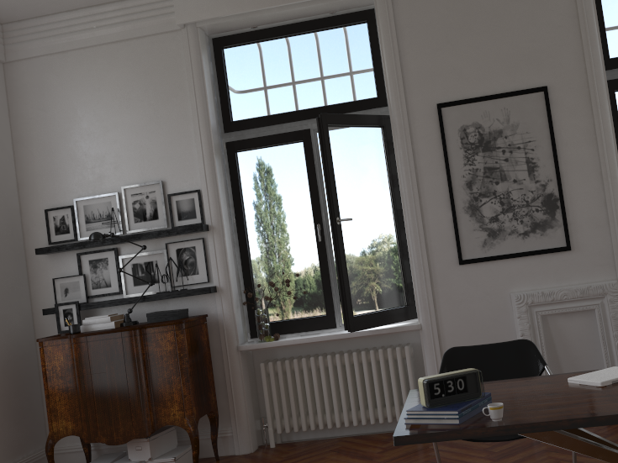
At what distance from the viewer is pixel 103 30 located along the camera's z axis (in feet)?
21.6

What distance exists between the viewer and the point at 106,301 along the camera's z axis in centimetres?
640

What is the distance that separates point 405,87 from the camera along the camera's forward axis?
6086 mm

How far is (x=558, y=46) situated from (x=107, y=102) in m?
3.84

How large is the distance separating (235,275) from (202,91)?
160 centimetres

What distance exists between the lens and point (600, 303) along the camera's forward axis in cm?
569

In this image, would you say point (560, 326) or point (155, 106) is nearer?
point (560, 326)

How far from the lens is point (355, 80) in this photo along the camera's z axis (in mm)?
6464

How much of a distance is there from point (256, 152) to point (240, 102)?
48cm

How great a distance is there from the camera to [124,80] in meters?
6.59

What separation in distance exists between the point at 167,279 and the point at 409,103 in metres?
2.49

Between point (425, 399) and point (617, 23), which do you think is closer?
point (425, 399)

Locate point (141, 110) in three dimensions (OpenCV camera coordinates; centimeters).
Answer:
(-145, -105, 655)

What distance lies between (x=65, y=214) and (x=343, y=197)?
2.49 metres

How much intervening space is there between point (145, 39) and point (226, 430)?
3.43 metres

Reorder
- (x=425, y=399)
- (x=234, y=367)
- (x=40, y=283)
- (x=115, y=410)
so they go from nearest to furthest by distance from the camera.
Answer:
(x=425, y=399) < (x=115, y=410) < (x=234, y=367) < (x=40, y=283)

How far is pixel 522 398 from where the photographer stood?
3.37m

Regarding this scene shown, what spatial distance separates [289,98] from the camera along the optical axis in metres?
6.58

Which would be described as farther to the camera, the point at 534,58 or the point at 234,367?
the point at 234,367

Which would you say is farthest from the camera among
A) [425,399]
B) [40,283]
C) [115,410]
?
[40,283]

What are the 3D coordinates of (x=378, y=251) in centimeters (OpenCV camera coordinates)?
(58, 17, 613)

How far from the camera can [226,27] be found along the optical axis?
21.5 ft

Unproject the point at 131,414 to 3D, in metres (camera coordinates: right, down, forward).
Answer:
(-1.35, 1.40, 5.77)
